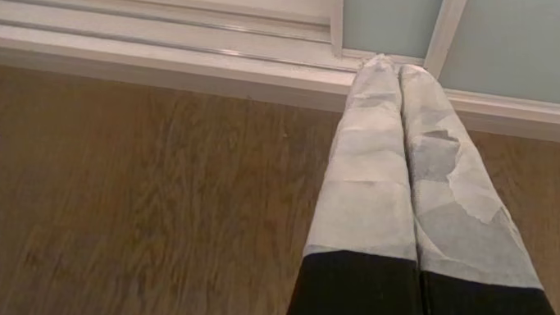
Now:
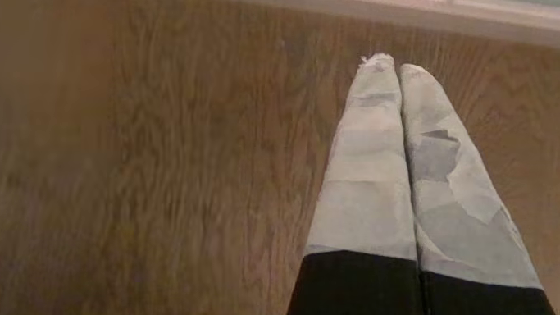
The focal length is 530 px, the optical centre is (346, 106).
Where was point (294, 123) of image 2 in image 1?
[294, 205]
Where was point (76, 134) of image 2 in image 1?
[94, 215]
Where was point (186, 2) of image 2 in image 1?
[201, 100]
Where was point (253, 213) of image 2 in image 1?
[254, 289]
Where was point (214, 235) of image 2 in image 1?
[216, 310]
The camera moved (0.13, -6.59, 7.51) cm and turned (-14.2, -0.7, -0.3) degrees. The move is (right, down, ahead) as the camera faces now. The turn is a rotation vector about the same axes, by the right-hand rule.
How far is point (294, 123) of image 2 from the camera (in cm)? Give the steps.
Same point in image 1: (294, 205)
Lens distortion: small
Without the rotation = (294, 205) rotated by (14.2, 0.7, 0.3) degrees = (301, 72)
Shift in y = 72 − 123 = -51 px
Pixels from centre = 72 − 106 = -34 px
Depth = (focal length × move down − pixels from centre × move ahead) ÷ shift = (530 × (-6.59) − (-34) × 7.51) ÷ (-51) = (-3492.7 − (-255.34)) ÷ (-51) = -3237.36 ÷ (-51) = 63.5 cm
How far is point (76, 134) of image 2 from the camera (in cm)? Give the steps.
Same point in image 1: (94, 215)
Lens distortion: small
Without the rotation = (94, 215) rotated by (14.2, 0.7, 0.3) degrees = (106, 81)
Shift in y = 81 − 134 = -53 px
Pixels from centre = 81 − 106 = -25 px
Depth = (focal length × move down − pixels from centre × move ahead) ÷ shift = (530 × (-6.59) − (-25) × 7.51) ÷ (-53) = (-3492.7 − (-187.75)) ÷ (-53) = -3304.95 ÷ (-53) = 62.4 cm
